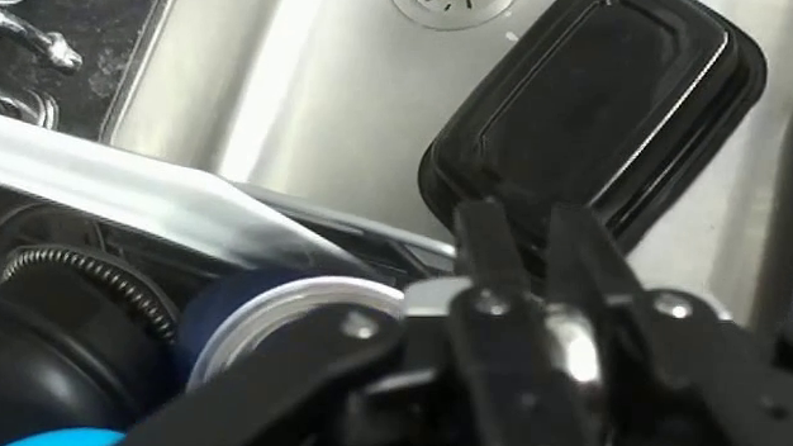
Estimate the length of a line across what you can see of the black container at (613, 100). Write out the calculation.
Physical span ≈ 14.9 cm
Opposite edges: (508, 55), (676, 196)
Apparent span = √((676 − 508)² + (196 − 55)²) = 219 px
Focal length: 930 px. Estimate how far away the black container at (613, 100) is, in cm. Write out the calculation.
Distance = focal length × physical span / apparent span = 930 × 14.9 / 219 = 63.3 cm
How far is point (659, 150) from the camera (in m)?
0.60
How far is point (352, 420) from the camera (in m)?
0.11
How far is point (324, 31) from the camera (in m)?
0.74
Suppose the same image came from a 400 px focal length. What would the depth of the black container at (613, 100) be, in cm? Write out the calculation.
Distance = focal length × physical span / apparent span = 400 × 14.9 / 219 = 27.2 cm
